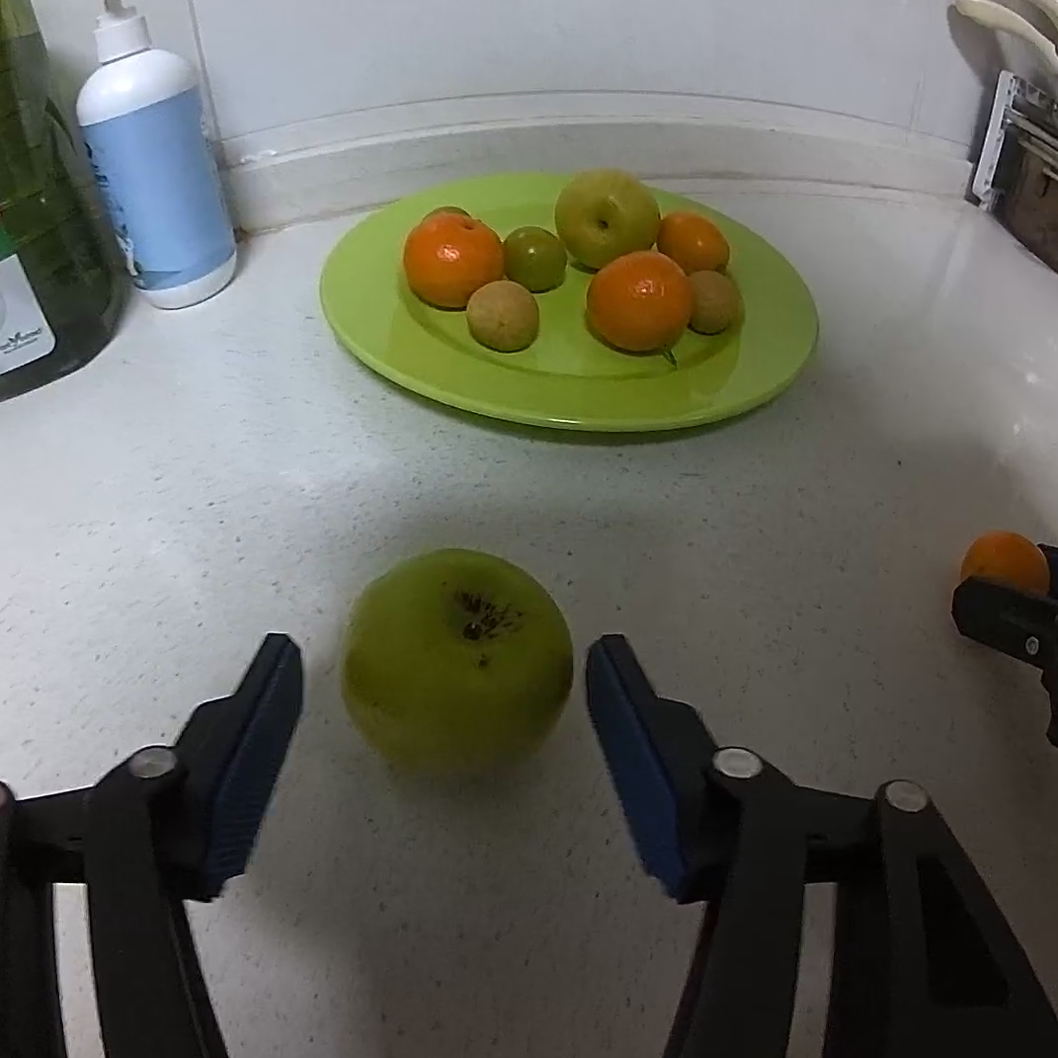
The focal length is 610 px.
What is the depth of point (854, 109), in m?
0.352
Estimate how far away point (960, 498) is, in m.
0.173
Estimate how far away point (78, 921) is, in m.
0.105
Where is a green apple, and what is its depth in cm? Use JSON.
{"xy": [458, 647], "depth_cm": 10.4}
